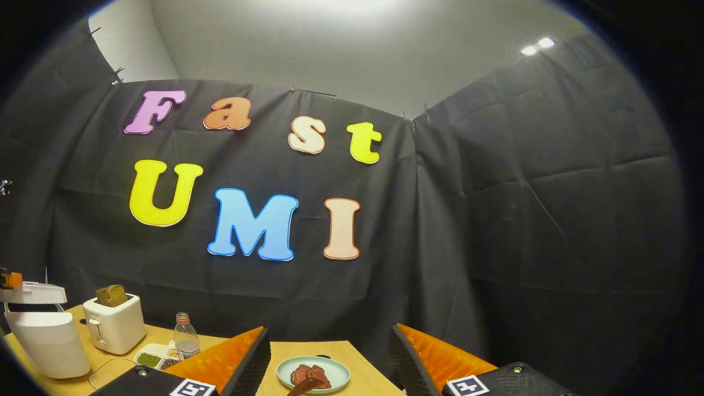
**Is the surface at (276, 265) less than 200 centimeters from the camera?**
yep

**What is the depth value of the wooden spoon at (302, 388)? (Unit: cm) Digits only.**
23.6

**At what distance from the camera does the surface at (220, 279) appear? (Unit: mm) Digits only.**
805

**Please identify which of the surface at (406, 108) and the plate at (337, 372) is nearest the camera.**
plate at (337, 372)

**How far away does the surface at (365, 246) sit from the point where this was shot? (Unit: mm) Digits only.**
1084

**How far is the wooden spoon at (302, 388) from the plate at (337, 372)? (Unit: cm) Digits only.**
32.9

